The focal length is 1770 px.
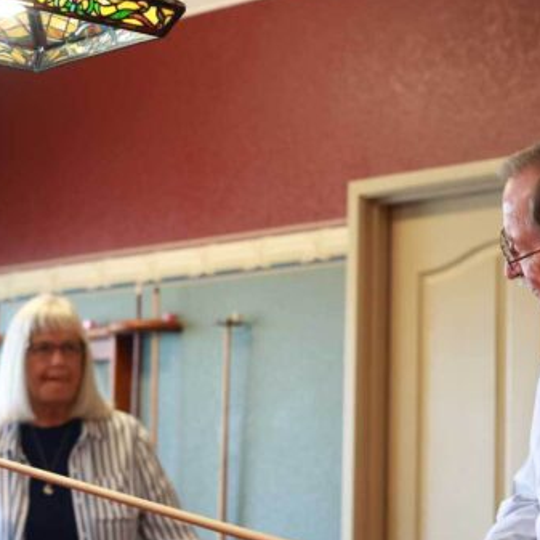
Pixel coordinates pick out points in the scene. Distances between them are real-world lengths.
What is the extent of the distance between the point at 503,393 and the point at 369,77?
0.95m

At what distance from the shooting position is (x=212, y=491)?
5061 mm

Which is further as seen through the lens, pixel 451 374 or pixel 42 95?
pixel 42 95

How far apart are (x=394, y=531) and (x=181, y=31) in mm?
1661

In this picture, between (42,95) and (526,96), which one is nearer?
(526,96)

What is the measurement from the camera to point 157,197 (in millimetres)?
5361

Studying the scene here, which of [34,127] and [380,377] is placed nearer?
[380,377]

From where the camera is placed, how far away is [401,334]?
4.80 m

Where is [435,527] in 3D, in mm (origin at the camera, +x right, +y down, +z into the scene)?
(433, 676, 4640)

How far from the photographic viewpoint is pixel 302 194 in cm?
499

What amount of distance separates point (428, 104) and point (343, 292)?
55 cm

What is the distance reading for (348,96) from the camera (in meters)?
4.91

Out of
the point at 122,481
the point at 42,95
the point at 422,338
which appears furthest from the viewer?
the point at 42,95

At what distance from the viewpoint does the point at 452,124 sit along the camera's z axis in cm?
466

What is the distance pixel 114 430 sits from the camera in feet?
13.3

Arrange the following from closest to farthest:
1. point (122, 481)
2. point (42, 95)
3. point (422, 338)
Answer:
point (122, 481) < point (422, 338) < point (42, 95)

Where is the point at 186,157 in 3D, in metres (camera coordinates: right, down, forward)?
(-0.25, -0.33, 5.30)

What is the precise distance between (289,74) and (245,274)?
0.58 metres

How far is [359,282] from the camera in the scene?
15.7ft

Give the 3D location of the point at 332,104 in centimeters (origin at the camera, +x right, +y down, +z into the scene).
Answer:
(17, -46, 495)

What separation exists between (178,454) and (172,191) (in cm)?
79

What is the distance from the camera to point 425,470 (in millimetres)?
4694

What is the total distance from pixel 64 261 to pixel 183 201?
20.8 inches
